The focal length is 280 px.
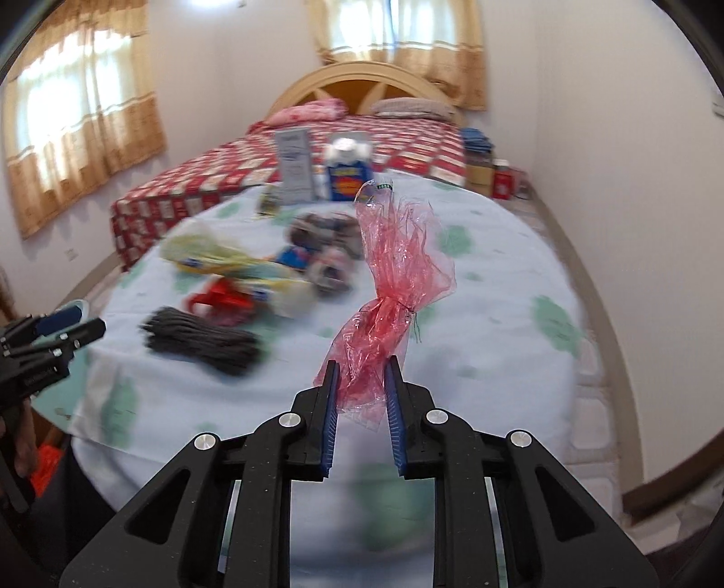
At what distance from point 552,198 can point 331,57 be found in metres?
2.288

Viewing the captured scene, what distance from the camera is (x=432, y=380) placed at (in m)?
0.176

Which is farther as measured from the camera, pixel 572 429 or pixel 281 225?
pixel 281 225

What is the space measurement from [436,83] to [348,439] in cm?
267.0

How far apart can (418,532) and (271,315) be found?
20.6 cm

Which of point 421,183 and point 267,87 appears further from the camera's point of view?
point 267,87

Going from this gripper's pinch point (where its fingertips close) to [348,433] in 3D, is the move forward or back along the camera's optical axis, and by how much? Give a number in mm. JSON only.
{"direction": "forward", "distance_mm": 20}

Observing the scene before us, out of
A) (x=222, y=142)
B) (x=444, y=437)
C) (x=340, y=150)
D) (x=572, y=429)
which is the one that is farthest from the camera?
(x=222, y=142)

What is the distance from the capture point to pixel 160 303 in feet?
0.884

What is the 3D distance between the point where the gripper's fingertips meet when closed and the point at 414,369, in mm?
71

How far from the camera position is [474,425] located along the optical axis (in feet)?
0.471

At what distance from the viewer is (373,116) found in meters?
2.045

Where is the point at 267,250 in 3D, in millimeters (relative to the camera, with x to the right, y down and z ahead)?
(-115, -58, 338)

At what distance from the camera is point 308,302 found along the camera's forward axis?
0.243 metres

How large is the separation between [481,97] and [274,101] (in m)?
2.029

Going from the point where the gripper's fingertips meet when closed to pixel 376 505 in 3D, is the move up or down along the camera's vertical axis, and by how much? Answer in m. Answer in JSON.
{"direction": "down", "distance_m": 0.070}

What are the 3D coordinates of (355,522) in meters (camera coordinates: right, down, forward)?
(-0.001, 0.113, 0.106)

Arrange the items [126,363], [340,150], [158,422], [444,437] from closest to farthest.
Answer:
[444,437]
[158,422]
[126,363]
[340,150]

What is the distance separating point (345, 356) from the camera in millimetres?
116

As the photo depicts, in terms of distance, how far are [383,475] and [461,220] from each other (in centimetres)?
32.6

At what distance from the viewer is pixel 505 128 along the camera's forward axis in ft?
6.213

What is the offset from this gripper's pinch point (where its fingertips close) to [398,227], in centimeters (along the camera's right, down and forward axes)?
(2.0, -7.2, 1.0)

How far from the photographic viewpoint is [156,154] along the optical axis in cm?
181.8

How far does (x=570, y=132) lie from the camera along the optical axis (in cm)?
114.0

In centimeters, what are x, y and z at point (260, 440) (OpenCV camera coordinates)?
(-2.6, 3.8, 6.4)

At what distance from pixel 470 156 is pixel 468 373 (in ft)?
7.279

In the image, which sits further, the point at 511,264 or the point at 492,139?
the point at 492,139
